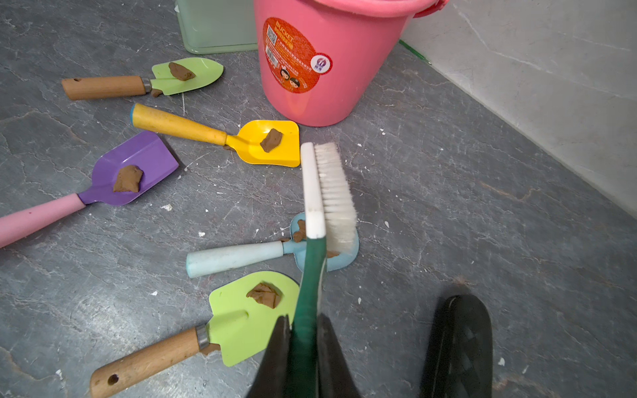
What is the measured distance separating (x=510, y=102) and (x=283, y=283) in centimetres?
54.4

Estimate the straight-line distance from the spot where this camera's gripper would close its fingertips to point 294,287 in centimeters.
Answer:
17.4

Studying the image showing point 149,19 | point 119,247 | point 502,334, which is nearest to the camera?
point 119,247

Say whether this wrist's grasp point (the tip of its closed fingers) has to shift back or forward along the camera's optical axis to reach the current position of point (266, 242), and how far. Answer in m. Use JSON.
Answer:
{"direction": "forward", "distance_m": 0.170}

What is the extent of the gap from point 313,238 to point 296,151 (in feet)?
0.737

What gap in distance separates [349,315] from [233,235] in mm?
167

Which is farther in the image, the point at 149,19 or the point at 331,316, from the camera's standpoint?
the point at 149,19

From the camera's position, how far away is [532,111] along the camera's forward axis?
17.07 inches

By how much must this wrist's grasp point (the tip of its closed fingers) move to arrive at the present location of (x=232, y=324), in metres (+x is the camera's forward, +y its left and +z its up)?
(0.142, 0.080, -0.073)

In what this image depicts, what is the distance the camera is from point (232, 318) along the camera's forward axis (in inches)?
9.45

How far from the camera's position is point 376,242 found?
0.997 ft

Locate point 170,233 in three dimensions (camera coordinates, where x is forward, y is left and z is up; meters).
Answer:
(0.259, 0.159, -0.037)

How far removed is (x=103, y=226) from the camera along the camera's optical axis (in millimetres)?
248

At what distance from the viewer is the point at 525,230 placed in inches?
14.20

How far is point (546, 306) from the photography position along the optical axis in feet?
1.055

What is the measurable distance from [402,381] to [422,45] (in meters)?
0.557

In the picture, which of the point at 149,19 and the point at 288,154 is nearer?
the point at 288,154

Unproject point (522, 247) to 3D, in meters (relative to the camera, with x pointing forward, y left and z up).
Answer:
(0.348, -0.338, -0.070)

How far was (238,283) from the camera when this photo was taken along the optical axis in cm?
25.4

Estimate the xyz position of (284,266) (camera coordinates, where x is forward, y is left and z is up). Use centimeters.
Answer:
(27.2, 2.8, -7.6)

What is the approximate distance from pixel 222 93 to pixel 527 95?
1.819 feet

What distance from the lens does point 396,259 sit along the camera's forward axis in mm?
301

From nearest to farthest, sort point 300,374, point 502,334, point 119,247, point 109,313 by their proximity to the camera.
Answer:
point 300,374 → point 109,313 → point 119,247 → point 502,334

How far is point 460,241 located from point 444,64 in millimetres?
358

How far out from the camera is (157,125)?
0.835ft

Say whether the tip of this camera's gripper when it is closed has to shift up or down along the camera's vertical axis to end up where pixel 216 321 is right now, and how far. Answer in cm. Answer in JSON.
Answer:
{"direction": "down", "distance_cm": 6.9}

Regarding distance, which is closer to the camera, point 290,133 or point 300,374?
point 300,374
